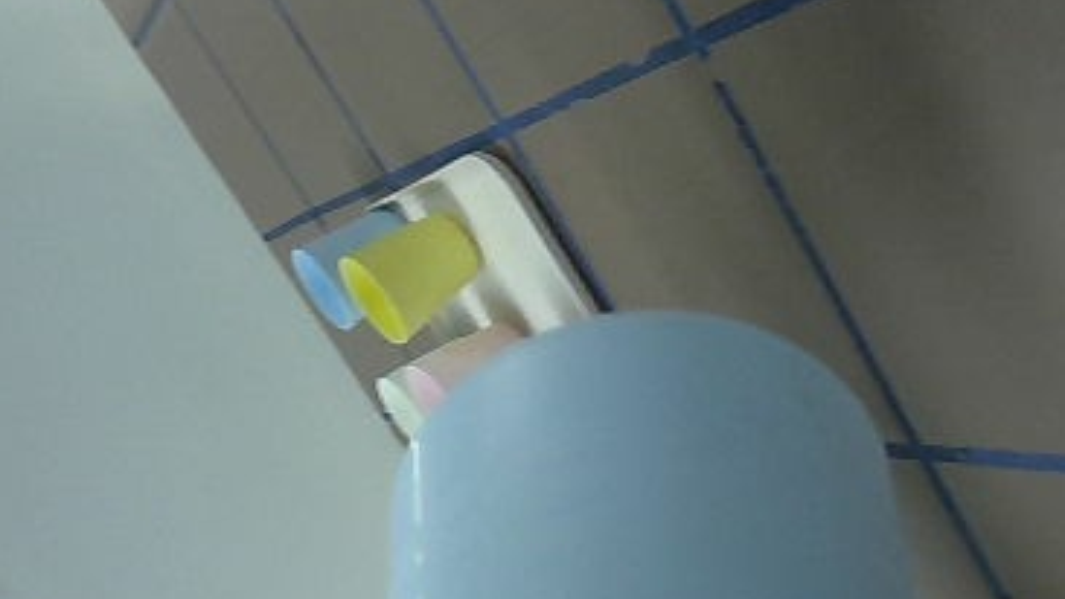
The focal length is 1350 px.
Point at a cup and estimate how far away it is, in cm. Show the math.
Location: (405, 274)
Opposite edges: (362, 311), (457, 221)
Size in pixels = sqrt((457 - 362)^2 + (311 - 221)^2) = 131 px
Real size ≈ 9.9 cm
Depth = focal length * real size / size in pixels = 1350 * 9.9 / 131 = 102.0 cm
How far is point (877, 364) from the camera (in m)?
0.685
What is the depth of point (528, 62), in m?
0.784
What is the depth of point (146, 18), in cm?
134.5
